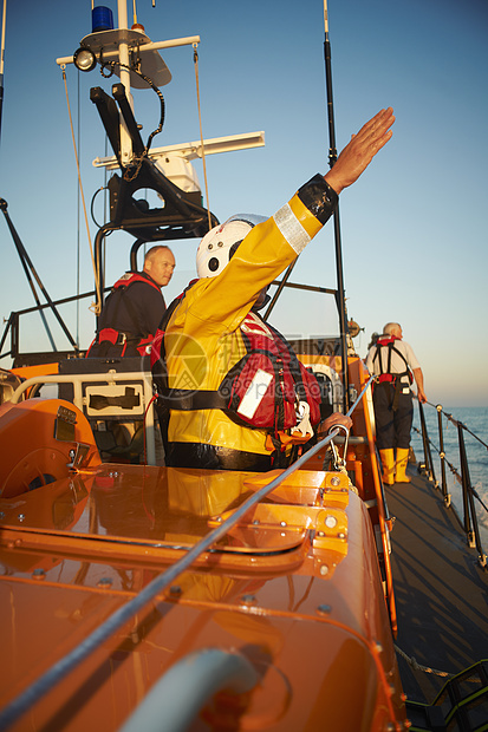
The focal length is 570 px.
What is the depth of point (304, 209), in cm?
154.2
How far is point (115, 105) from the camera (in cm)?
350.5
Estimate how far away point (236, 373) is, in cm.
182.6
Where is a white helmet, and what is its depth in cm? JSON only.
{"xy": [223, 243], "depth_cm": 200.2}
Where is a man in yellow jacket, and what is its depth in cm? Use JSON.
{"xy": [228, 313], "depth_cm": 171.4}
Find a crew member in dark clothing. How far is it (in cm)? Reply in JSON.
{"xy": [134, 308], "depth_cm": 319.0}
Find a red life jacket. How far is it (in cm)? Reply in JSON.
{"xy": [247, 380], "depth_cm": 179.0}
